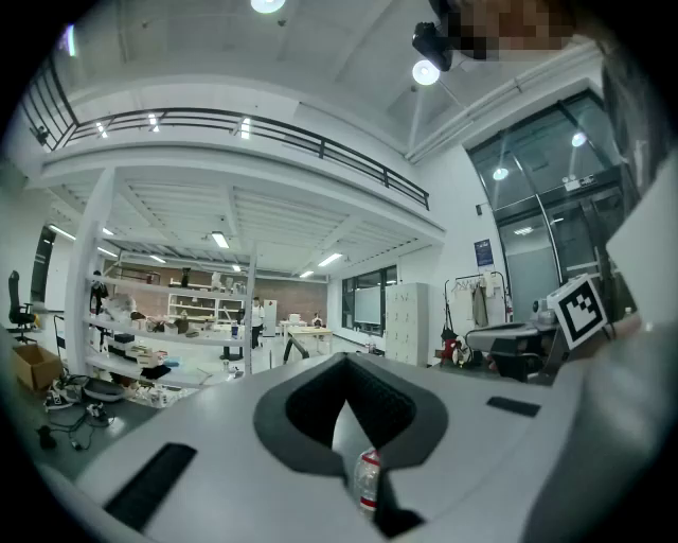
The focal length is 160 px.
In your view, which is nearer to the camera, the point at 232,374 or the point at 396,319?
the point at 232,374

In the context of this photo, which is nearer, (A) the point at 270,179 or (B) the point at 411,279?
(A) the point at 270,179

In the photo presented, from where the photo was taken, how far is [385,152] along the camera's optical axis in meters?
3.196

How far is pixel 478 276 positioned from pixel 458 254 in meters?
0.694

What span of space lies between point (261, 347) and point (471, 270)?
571.9 cm

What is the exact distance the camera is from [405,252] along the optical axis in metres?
3.894

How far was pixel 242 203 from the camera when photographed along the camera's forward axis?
7.153ft

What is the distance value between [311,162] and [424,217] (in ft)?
6.913

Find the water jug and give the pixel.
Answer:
[367,479]

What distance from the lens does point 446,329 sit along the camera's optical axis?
2.531 meters

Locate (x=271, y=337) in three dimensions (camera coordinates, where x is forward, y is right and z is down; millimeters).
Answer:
(5700, -2767, 2470)

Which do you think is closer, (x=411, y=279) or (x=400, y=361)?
(x=400, y=361)

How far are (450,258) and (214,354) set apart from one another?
5.732 meters

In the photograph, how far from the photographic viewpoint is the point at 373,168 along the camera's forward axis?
2.646 m

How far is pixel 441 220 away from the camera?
3.108 metres

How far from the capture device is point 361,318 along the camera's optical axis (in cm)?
568.4

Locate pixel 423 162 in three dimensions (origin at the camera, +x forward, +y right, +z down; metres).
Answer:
(3.485, 2.125, -2.959)

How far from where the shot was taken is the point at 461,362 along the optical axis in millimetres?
2031
